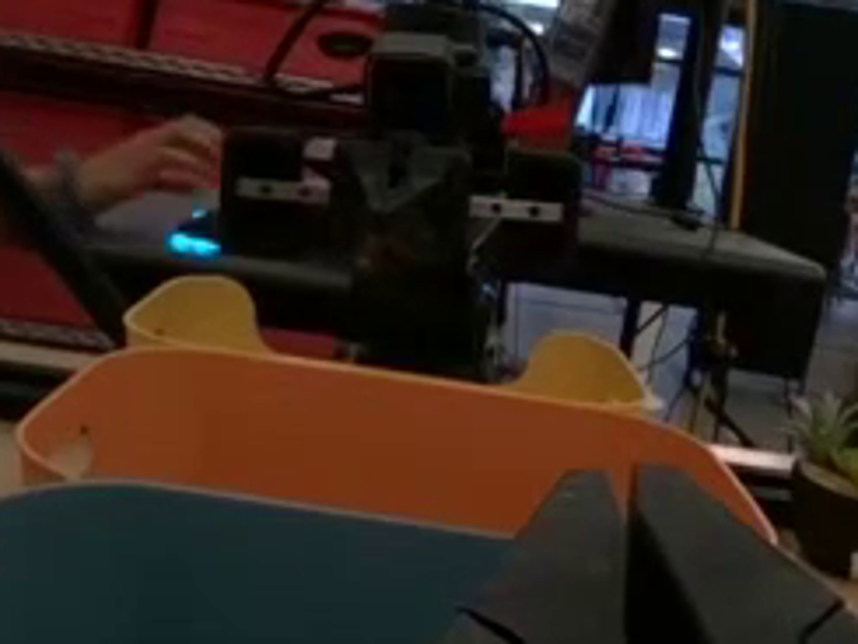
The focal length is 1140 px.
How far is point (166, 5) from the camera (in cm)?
259.1
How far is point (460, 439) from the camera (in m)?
0.54
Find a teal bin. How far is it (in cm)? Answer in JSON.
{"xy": [173, 624], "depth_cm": 35.9}
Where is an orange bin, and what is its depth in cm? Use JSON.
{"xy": [327, 435], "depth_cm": 54.1}
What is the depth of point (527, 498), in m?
0.55
